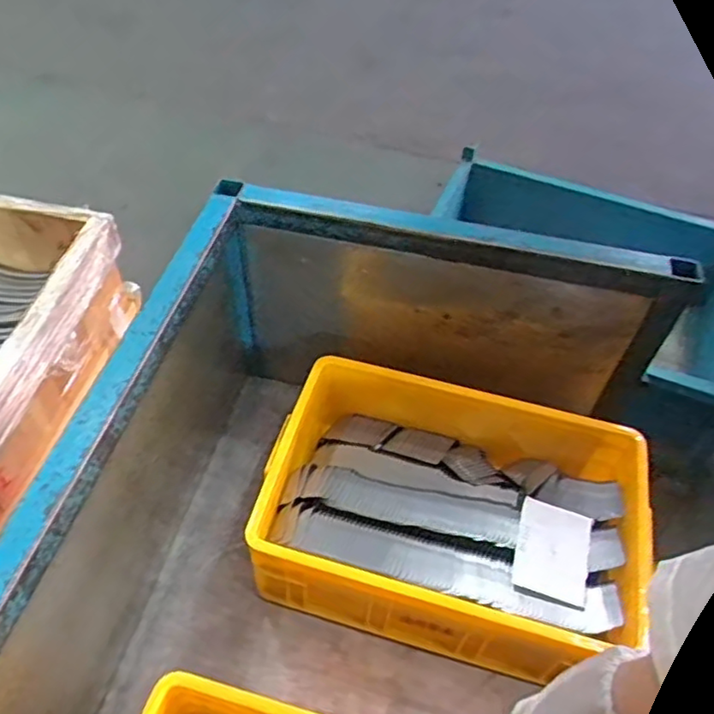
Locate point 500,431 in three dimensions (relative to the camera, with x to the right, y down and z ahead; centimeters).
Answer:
(22.6, 11.8, 100.5)

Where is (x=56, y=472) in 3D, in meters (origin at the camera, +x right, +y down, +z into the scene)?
(-0.285, 0.109, 0.605)

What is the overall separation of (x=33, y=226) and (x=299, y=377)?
91.2cm

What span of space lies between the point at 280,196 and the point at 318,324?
0.866 feet

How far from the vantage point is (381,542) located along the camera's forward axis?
0.860m

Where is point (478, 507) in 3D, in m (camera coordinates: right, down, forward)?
(0.171, 0.211, 0.893)

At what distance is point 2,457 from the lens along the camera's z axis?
133.3 cm

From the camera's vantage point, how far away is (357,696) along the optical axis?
0.861 metres

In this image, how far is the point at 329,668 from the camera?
2.893 ft

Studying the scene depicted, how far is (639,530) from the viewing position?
0.878 m

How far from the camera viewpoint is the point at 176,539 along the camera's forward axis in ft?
3.286

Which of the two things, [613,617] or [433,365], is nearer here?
[613,617]

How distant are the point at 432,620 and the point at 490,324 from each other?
0.432m

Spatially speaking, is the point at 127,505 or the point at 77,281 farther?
the point at 77,281

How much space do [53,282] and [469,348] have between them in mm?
966

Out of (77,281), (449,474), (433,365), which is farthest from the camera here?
(77,281)

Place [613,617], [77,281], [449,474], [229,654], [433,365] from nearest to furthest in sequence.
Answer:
[613,617] → [229,654] → [449,474] → [433,365] → [77,281]

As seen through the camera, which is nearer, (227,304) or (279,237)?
(279,237)

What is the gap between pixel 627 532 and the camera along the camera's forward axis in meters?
0.875

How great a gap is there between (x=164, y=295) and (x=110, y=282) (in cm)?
99.9

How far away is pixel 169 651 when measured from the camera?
894mm

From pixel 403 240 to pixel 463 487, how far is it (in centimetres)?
38.1

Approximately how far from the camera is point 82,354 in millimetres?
1545
